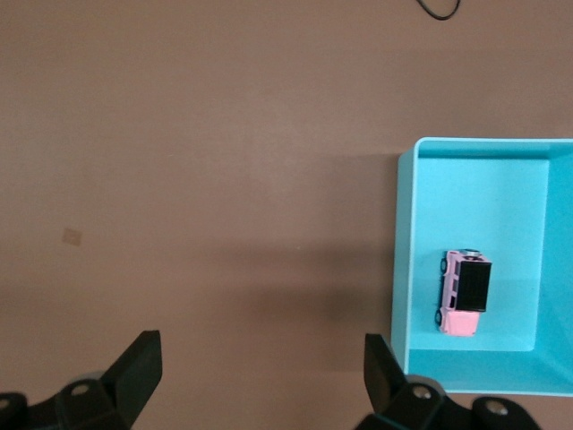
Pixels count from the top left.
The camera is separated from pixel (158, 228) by 53.2 cm.
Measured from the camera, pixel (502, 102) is 50.1 cm away.
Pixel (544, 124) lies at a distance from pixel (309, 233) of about 38.0 cm.
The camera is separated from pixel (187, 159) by 52.2 cm.
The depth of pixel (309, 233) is 52.5 cm.
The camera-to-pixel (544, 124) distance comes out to 50.1 cm.
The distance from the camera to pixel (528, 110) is 50.0 cm.
